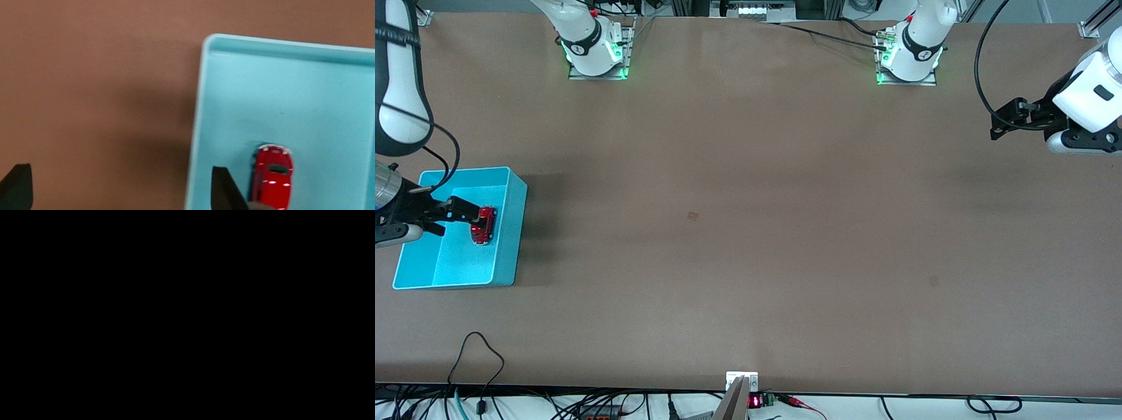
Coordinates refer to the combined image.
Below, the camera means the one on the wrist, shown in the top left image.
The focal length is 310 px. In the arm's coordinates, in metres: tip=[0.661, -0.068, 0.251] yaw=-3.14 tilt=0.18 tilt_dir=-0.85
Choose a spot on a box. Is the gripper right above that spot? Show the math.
Box: at (284, 86)
Where the gripper would land: (157, 110)
Error right in the image ≈ 0.164 m
Error up in the image ≈ 0.034 m
Image right, in the arm's axes = (cos(yaw), sin(yaw)) = (cos(-3.14), sin(-3.14)) = (-1.000, -0.002)
Image up, in the arm's axes = (-sin(yaw), cos(yaw)) = (0.002, -1.000)
Move = error right × image right + error up × image up = 0.164 × (-1.000, -0.002) + 0.034 × (0.002, -1.000) = (-0.164, -0.034) m
Goal = tip + move = (0.661, -0.068) + (-0.164, -0.034) = (0.497, -0.102) m
Length of the move = √((-0.164)² + (-0.034)²) = 0.167 m
Lined up (within 0.02 m)? 0.167 ≥ 0.02, so no
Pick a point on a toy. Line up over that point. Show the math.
Toy: at (272, 177)
Where the gripper would land: (157, 110)
Error right in the image ≈ 0.138 m
Error up in the image ≈ -0.072 m
Image right, in the arm's axes = (cos(yaw), sin(yaw)) = (cos(-3.14), sin(-3.14)) = (-1.000, -0.002)
Image up, in the arm's axes = (-sin(yaw), cos(yaw)) = (0.002, -1.000)
Move = error right × image right + error up × image up = 0.138 × (-1.000, -0.002) + (-0.072) × (0.002, -1.000) = (-0.138, 0.072) m
Goal = tip + move = (0.661, -0.068) + (-0.138, 0.072) = (0.523, 0.004) m
Length of the move = √((-0.138)² + 0.072²) = 0.156 m
Lined up before moving (within 0.02 m)? 0.156 ≥ 0.02, so no
